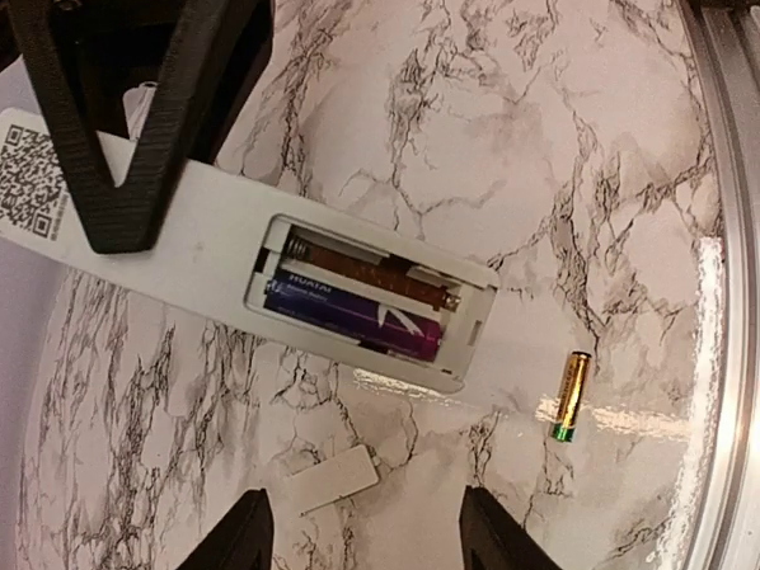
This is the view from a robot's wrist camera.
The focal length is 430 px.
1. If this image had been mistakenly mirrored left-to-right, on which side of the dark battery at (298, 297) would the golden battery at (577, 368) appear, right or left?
left
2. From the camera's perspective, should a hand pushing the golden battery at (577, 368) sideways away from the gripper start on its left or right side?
left
